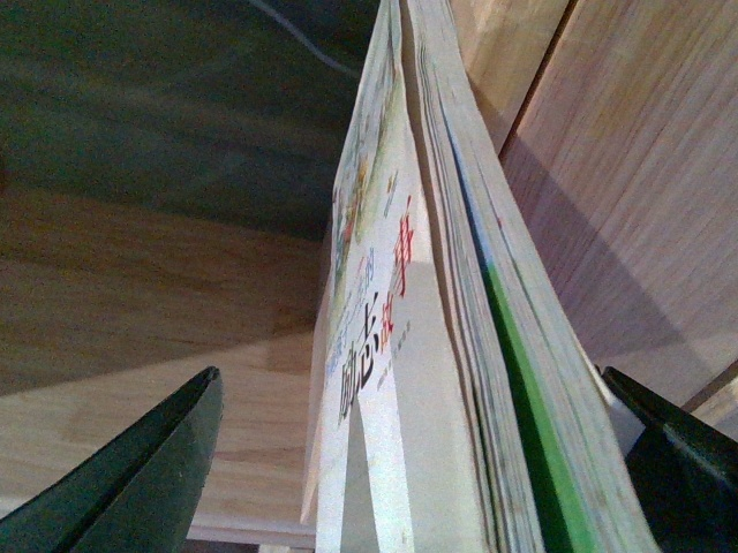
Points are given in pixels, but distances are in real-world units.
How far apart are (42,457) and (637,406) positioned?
0.307 metres

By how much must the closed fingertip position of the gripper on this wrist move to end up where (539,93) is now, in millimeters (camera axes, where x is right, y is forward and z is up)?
(33, 8, 67)

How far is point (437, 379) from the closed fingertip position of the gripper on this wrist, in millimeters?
29

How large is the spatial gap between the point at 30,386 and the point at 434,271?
320 millimetres

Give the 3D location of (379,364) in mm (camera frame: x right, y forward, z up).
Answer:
(3, 112, -20)

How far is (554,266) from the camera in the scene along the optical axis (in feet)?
0.469

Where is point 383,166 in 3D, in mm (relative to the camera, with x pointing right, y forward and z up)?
(4, 128, 32)

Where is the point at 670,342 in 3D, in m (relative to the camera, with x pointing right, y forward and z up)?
(0.112, 0.169, -0.023)

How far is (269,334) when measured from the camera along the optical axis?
37.7 centimetres

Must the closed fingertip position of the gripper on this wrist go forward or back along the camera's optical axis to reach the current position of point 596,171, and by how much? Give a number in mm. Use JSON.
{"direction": "forward", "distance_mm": 22}

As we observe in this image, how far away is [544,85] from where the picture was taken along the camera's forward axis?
107 mm

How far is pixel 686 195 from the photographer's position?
128 mm

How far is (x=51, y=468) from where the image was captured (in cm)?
25.9

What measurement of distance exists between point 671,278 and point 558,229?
47mm

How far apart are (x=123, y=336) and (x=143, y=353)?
22 mm

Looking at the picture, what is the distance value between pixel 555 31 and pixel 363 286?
83 mm

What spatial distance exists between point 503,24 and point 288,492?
27.3cm

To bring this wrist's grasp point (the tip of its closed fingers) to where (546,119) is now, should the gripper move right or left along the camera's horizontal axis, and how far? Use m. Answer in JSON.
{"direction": "right", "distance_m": 0.036}

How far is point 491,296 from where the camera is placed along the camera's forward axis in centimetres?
7.1

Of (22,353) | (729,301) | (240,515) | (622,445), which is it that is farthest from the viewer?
(22,353)

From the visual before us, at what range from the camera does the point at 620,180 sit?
0.124 metres

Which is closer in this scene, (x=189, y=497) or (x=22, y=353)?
(x=189, y=497)

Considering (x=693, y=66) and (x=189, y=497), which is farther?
(x=693, y=66)

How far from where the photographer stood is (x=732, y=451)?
0.225 ft

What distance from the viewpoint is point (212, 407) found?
3.54 inches

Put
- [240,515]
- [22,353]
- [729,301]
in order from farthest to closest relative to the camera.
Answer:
[22,353], [240,515], [729,301]

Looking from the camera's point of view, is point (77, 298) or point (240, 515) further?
point (77, 298)
